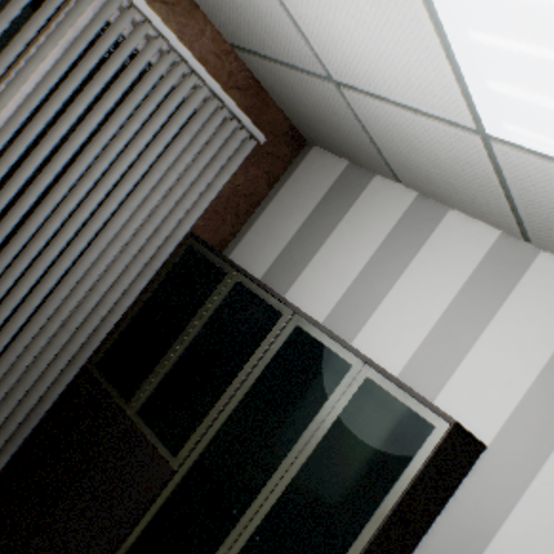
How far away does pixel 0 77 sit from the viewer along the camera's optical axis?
3518mm

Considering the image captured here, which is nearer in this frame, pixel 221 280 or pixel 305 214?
pixel 221 280

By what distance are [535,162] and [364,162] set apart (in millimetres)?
1748

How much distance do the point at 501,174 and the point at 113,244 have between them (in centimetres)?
238

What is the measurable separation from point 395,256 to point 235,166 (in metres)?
1.25

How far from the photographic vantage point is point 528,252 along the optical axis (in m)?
3.30

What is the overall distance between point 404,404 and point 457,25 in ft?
5.22

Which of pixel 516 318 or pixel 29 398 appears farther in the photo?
pixel 29 398

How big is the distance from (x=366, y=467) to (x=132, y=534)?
1351 millimetres

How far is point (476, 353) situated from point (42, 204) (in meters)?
2.54

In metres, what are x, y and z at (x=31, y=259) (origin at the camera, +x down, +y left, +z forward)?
(-0.09, 1.33, 3.66)

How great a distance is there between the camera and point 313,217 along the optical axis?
4325mm

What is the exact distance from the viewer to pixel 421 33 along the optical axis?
227 centimetres

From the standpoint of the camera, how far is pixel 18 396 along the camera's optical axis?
13.1 ft

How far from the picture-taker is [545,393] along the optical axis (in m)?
2.91

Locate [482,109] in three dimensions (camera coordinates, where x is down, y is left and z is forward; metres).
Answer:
(-0.68, -0.85, 2.41)

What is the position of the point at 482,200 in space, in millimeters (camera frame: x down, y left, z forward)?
(-416, -1143, 3235)

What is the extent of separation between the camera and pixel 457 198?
11.4ft

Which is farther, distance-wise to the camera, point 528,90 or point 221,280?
point 221,280

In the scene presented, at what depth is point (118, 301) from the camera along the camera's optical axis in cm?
421

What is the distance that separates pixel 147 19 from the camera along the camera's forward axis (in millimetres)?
3518

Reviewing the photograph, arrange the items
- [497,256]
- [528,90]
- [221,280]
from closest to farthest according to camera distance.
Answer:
1. [528,90]
2. [497,256]
3. [221,280]

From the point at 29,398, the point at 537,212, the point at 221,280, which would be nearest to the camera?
the point at 537,212
